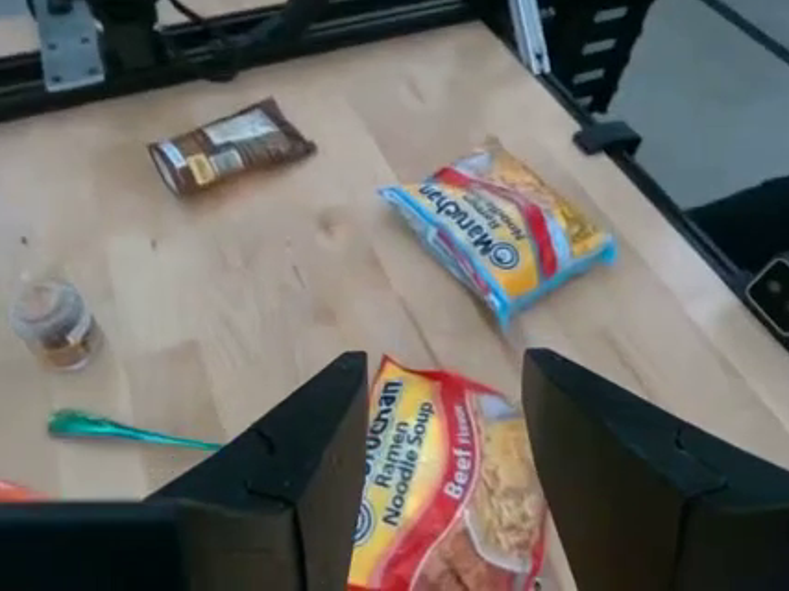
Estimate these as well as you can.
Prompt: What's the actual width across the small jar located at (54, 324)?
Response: Something like 4.0 cm.

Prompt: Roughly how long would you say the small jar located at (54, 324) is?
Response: Roughly 6.2 cm.

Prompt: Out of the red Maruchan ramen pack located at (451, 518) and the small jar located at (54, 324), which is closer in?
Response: The closer one is the red Maruchan ramen pack.

